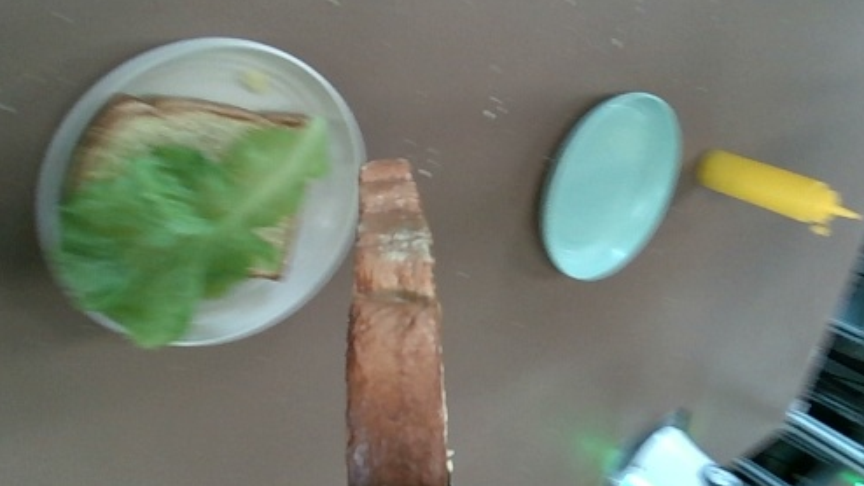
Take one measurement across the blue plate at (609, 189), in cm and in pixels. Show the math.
Actual span ~ 19.4 cm
Edge pixels: (580, 278), (641, 94)
Span in pixels = sqrt((641 - 580)**2 + (278 - 94)**2) = 194 px
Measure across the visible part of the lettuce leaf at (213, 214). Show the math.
Actual span ~ 17.7 cm
Edge pixels: (72, 295), (326, 150)
Span in pixels = sqrt((326 - 72)**2 + (295 - 150)**2) = 292 px
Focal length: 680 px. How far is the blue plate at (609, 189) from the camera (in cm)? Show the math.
Depth = focal length * actual span / span in pixels = 680 * 19.4 / 194 = 68.0 cm
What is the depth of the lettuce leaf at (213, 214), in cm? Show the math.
Depth = focal length * actual span / span in pixels = 680 * 17.7 / 292 = 41.2 cm
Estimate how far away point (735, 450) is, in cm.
137.7
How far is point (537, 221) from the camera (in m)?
0.66
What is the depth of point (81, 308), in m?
0.41
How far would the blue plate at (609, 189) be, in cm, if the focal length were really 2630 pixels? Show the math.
Depth = focal length * actual span / span in pixels = 2630 * 19.4 / 194 = 263.0 cm
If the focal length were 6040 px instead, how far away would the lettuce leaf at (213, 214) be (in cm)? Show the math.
Depth = focal length * actual span / span in pixels = 6040 * 17.7 / 292 = 366.1 cm
